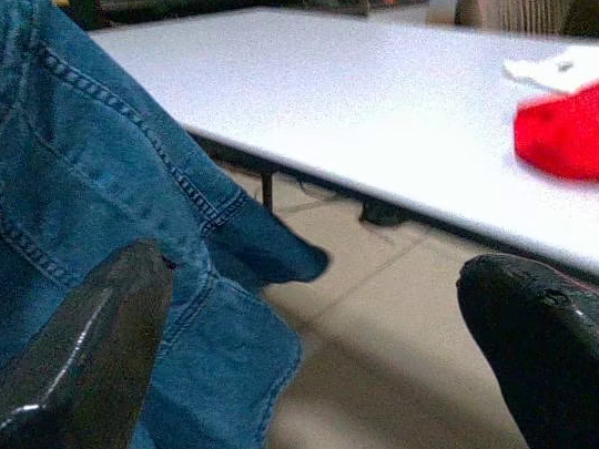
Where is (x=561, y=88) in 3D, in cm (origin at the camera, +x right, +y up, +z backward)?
(28.1, 14.7, -48.9)

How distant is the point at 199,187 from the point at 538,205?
0.22 meters

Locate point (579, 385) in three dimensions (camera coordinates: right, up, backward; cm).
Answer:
(4.1, -2.4, -6.6)

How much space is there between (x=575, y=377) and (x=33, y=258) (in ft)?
0.74

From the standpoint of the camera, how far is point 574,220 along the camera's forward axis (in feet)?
0.88

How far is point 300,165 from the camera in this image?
336 millimetres

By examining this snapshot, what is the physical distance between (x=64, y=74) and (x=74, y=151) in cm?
3.7

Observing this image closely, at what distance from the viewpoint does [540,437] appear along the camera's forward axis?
7.5 centimetres

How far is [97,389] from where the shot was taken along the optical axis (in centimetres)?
6.2

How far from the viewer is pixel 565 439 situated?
0.228 feet

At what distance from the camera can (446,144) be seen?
1.189ft

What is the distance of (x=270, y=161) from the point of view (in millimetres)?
351

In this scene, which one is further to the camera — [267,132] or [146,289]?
[267,132]

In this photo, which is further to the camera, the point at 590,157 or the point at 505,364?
the point at 590,157

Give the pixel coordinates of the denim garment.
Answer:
[54,224]

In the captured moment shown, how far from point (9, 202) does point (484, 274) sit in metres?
0.20

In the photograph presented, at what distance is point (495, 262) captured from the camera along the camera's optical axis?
0.09 m

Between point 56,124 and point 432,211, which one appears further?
point 432,211
